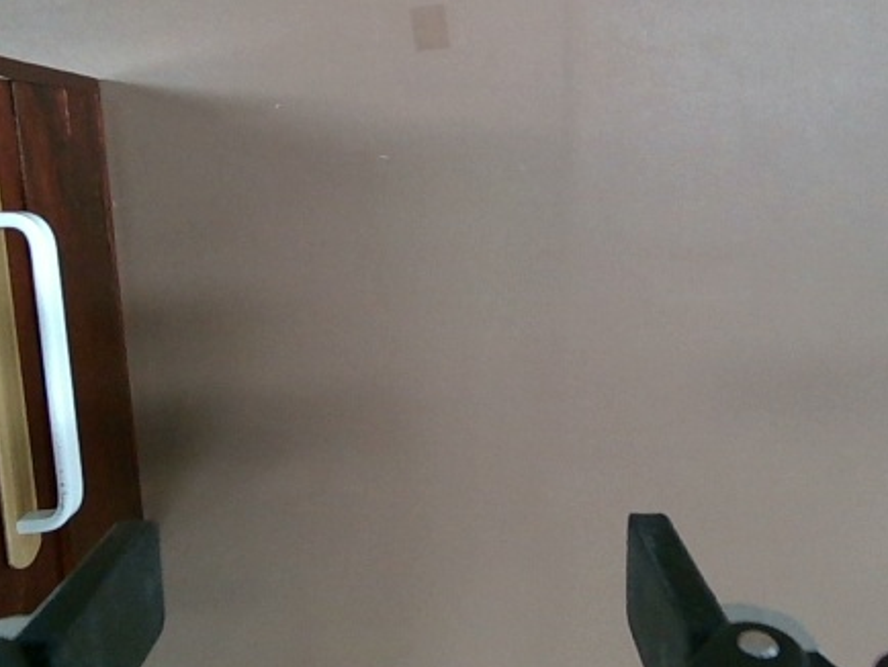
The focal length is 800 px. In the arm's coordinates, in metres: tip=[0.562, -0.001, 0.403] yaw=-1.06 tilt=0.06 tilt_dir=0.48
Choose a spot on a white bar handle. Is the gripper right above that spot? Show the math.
White bar handle: pixel (43, 256)
Spot straight below the gripper: (426, 254)
Gap right in the picture: about -0.193 m
Gap up in the picture: about 0.020 m
Picture right, in the arm's axes = (cos(yaw), sin(yaw)) = (cos(-1.06), sin(-1.06)) = (0.489, -0.872)
Picture up, in the arm's axes = (-sin(yaw), cos(yaw)) = (0.872, 0.489)
Move = gap right * picture right + gap up * picture up = -0.193 * (0.489, -0.872) + 0.020 * (0.872, 0.489) = (-0.077, 0.178) m
Target = tip + move = (0.562, -0.001) + (-0.077, 0.178) = (0.485, 0.177) m
Distance to move = sqrt((-0.077)^2 + 0.178^2) = 0.194 m
Lined up (within 0.02 m)? 0.194 >= 0.02, so no
